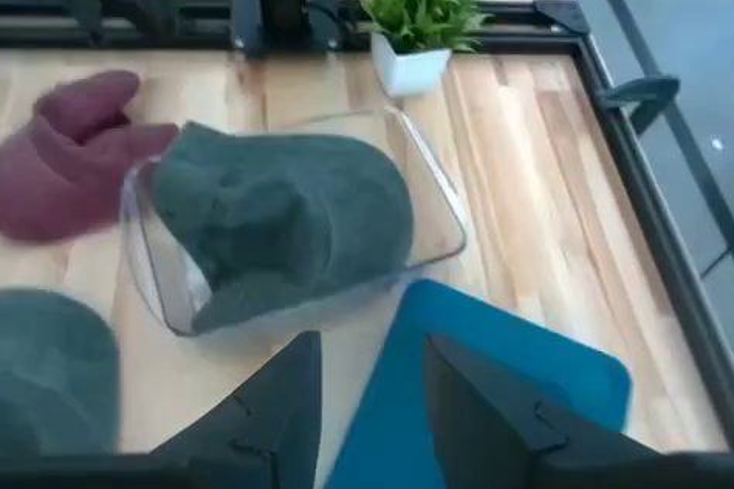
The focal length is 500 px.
### Am I, at my fingertips, closer than 14 centimeters to the green hat at 281,218? Yes or no?
No.

